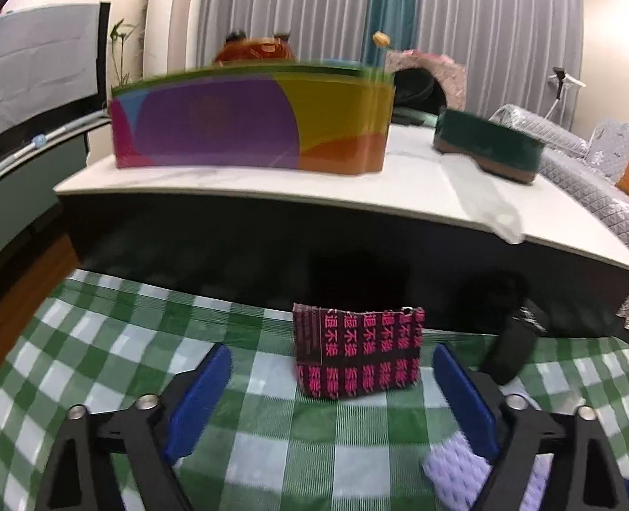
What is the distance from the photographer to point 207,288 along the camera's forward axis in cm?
20.9

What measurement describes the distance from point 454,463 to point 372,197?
16.3cm

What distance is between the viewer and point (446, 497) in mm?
97

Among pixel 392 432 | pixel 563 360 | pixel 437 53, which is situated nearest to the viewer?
pixel 392 432

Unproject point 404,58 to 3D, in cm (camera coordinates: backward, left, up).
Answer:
(-53.7, -20.8, 48.5)

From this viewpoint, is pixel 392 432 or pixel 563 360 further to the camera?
pixel 563 360

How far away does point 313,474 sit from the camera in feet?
0.38

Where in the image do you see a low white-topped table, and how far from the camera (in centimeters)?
(425, 190), 17.6 centimeters

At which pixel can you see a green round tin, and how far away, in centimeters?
(489,149), 23.8 centimeters

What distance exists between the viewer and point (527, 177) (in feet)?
0.80

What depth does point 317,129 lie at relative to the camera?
0.17 m

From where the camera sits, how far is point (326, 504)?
102 mm

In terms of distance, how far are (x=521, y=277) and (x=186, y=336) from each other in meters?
0.25

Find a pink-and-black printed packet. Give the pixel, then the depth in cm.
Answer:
(361, 354), 15.2 cm

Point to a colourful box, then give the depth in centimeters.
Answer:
(251,122), 16.8 centimeters

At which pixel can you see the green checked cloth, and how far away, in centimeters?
[105, 363], 15.6 centimeters

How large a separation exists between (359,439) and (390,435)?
19 mm

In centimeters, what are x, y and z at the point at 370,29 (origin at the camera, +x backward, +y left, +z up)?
(-135.7, -32.7, 147.5)

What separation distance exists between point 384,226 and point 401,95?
0.47m

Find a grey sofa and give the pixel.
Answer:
(607, 163)

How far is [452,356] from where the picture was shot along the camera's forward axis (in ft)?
0.30

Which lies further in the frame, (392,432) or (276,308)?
(276,308)

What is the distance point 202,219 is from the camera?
6.85 inches
